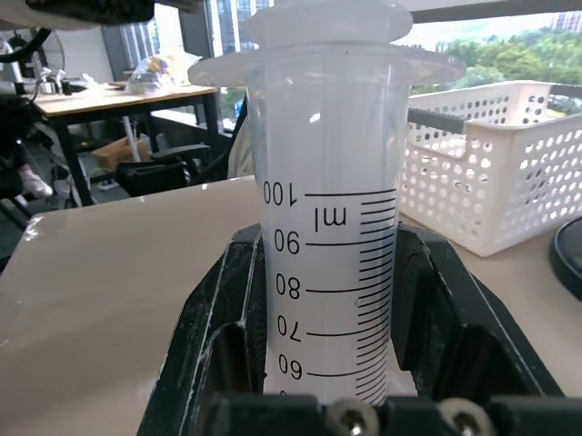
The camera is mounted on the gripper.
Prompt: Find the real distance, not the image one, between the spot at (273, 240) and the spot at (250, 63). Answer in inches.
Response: 1.5 inches

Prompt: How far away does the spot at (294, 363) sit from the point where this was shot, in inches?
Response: 3.4 inches

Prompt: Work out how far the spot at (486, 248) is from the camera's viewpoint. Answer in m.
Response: 0.320 meters

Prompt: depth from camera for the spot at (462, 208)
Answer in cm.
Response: 33.8 centimeters

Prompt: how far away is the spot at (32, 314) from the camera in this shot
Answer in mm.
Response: 300 millimeters

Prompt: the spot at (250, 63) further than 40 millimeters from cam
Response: yep

